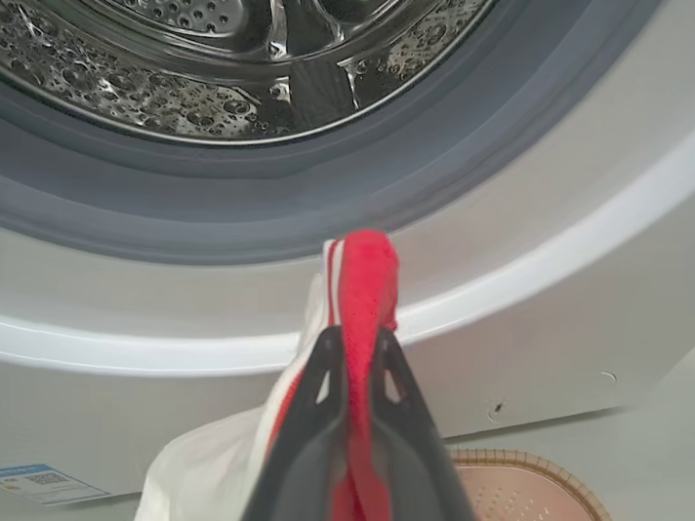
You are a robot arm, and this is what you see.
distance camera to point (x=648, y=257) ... 26 centimeters
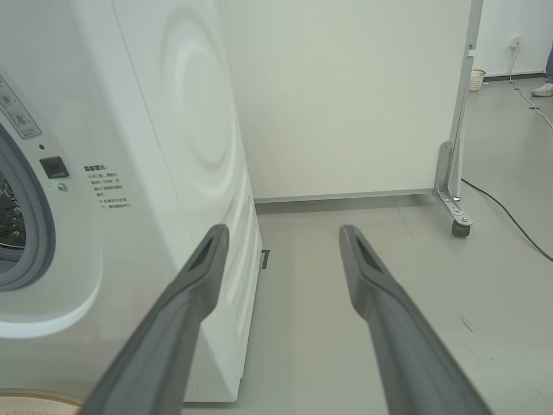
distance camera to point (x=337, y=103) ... 82 centimeters
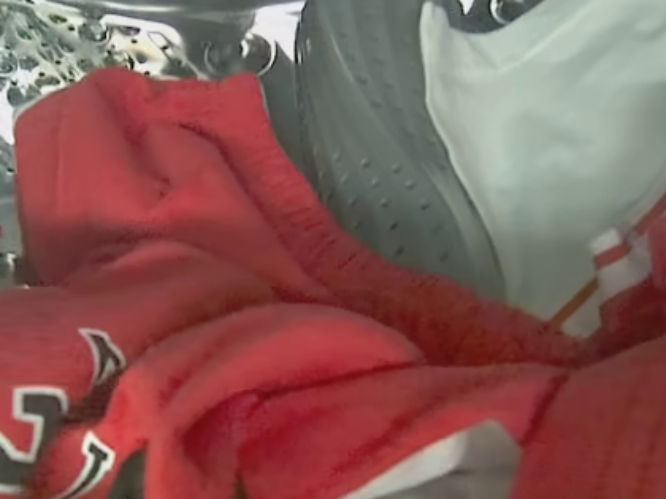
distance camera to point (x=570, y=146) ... 27 centimeters
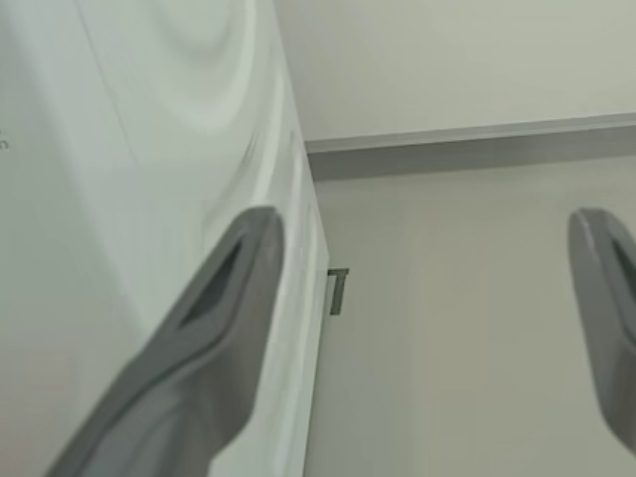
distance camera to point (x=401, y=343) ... 82 centimeters
